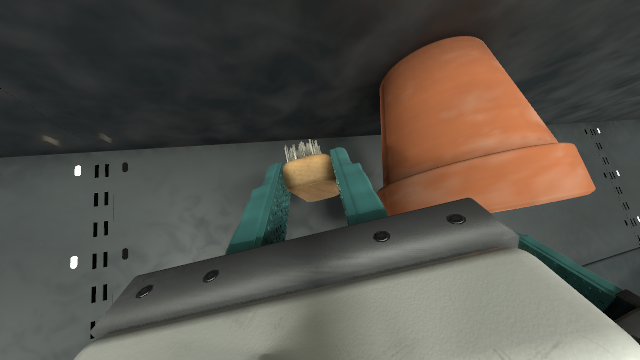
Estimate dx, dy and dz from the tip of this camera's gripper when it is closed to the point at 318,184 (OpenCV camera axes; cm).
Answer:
(0.7, 1.1, -1.8)

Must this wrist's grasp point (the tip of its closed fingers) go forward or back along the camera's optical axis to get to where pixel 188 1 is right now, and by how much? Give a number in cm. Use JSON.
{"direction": "back", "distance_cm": 5.0}

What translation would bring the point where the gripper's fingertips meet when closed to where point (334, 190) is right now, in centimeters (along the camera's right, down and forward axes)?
(2.0, 1.7, 2.3)

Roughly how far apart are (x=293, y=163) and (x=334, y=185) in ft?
0.132

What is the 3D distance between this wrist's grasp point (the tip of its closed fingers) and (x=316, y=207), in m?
0.157

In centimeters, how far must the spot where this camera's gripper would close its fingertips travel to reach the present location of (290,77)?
8.9

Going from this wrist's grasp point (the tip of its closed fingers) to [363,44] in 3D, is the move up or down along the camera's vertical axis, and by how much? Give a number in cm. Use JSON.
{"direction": "up", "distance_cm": 9.9}

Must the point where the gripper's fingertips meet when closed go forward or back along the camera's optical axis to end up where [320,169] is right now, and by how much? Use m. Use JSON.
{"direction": "back", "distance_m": 0.025}

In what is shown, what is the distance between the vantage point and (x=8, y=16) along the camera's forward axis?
12.7 centimetres

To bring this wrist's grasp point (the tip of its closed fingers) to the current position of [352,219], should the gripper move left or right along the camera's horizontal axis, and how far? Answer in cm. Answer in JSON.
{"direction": "right", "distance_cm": 2.1}

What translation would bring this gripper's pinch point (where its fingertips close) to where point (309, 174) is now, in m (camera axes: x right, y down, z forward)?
(0.001, 0.004, -0.025)

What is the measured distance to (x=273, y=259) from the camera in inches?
2.77

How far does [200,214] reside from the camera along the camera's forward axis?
29.6 cm

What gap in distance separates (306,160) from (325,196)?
0.076 metres

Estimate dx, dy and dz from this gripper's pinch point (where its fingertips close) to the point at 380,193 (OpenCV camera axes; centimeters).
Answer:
(6.2, 2.0, 3.3)

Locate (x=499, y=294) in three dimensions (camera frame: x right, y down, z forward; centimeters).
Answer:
(3.3, 2.1, 4.5)

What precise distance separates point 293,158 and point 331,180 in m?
0.033

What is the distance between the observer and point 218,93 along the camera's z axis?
0.716 ft

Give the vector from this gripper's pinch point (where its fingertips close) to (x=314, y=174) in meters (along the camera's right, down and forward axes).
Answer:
(0.004, 0.004, -0.025)

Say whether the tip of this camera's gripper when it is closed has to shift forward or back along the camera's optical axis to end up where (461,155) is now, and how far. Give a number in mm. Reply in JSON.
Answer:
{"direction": "back", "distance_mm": 21}
